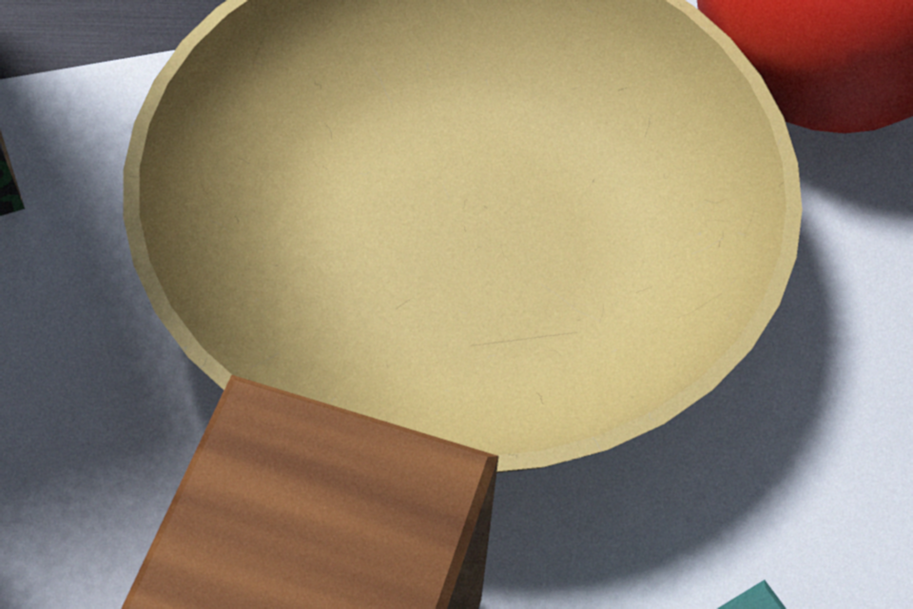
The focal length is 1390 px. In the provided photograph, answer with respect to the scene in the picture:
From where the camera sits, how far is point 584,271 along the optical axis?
11.28 inches

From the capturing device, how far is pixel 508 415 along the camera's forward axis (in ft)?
0.87

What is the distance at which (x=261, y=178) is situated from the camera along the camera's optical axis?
0.29 meters

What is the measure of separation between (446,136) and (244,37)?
48mm

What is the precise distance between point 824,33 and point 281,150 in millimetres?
114

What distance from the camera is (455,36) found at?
0.31 meters

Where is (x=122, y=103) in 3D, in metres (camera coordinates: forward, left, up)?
(0.312, 0.075, 0.045)

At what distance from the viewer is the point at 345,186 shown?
0.973 feet

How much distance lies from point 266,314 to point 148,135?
4.2cm

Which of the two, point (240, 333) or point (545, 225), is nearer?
point (240, 333)

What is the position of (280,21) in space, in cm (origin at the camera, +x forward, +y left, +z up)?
(29.6, 3.8, 6.0)

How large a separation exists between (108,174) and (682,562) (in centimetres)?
14.7

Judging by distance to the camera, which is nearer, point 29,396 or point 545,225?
point 29,396

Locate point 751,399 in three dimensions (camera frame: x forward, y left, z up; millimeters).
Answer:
(276, -59, -19)

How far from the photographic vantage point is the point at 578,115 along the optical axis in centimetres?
30.5

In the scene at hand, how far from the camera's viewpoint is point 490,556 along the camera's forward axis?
0.26 meters

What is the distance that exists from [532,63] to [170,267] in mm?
96

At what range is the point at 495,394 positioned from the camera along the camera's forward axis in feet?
0.88

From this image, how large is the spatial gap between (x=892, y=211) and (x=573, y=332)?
0.08 metres

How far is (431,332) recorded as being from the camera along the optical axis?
278mm
